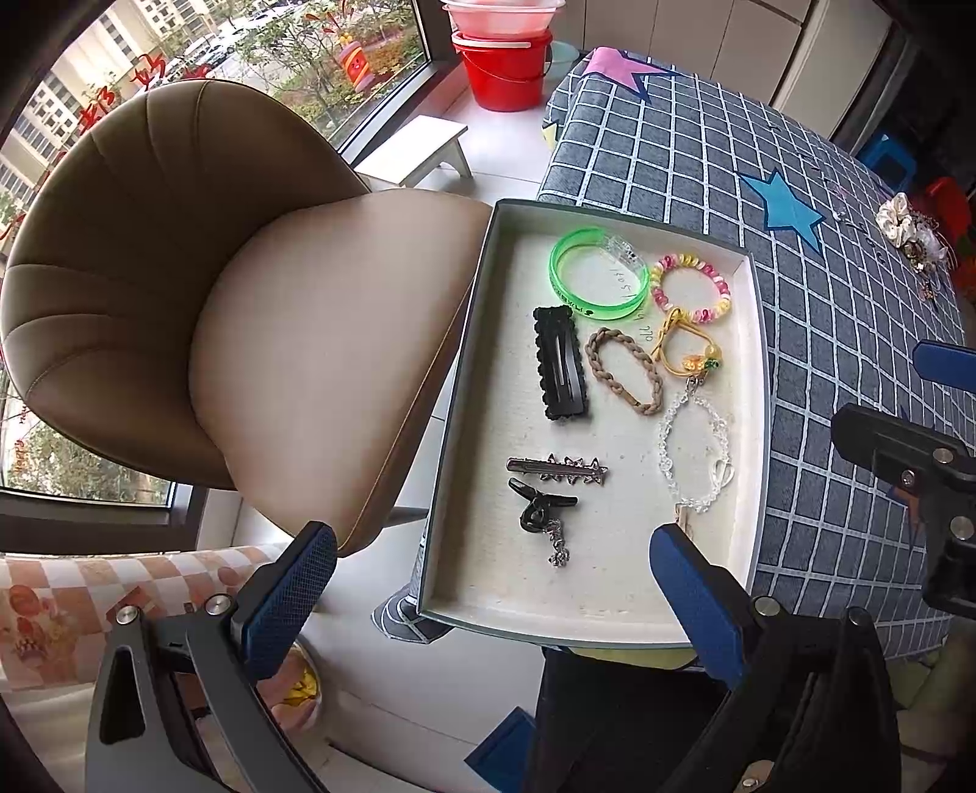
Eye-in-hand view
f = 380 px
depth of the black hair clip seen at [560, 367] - 18 cm
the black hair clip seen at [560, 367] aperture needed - 2 cm
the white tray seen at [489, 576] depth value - 17 cm
